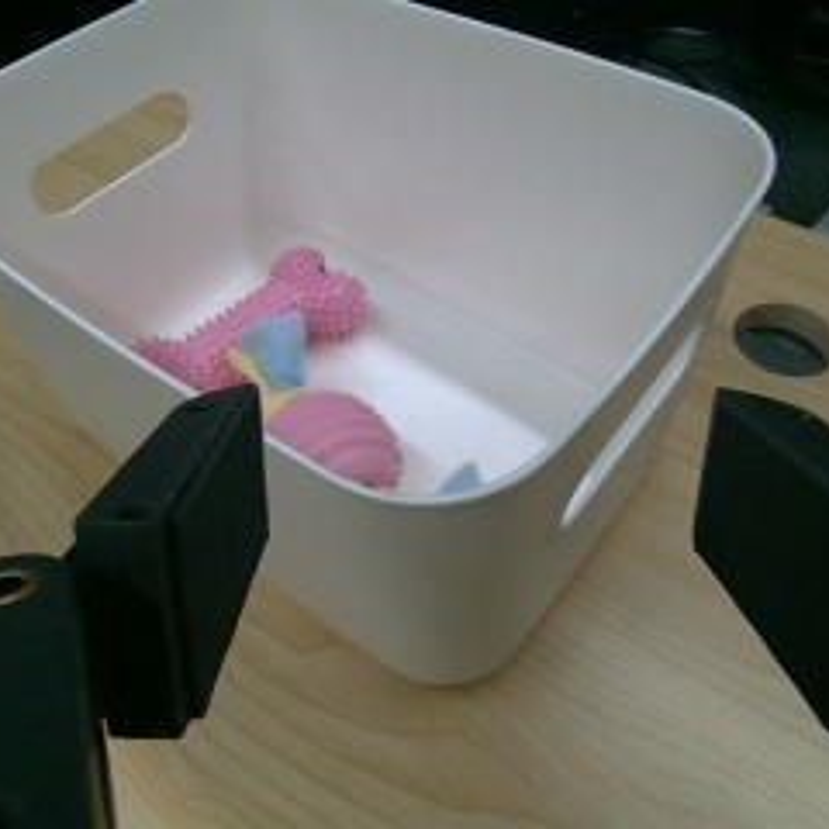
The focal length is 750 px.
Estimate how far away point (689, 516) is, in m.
0.311
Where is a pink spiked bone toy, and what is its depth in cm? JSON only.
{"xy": [250, 319], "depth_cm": 34.9}
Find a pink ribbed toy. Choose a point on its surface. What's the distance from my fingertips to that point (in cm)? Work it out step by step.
Where the fingertips would meet: at (479, 458), depth ~ 11.2 cm
Pink ribbed toy: at (340, 430), depth ~ 29.5 cm
Forward = object depth - fingertip depth = 29.5 - 11.2 = 18.3 cm
Right of the fingertips ~ -4.0 cm
Down from the fingertips ~ 0.0 cm
Straight-line distance = sqrt(forward**2 + right**2 + down**2) = sqrt(18.3**2 + (-4.0)**2 + 0.0**2) = 18.7 cm
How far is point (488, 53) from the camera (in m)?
0.278
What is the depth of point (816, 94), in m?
1.616
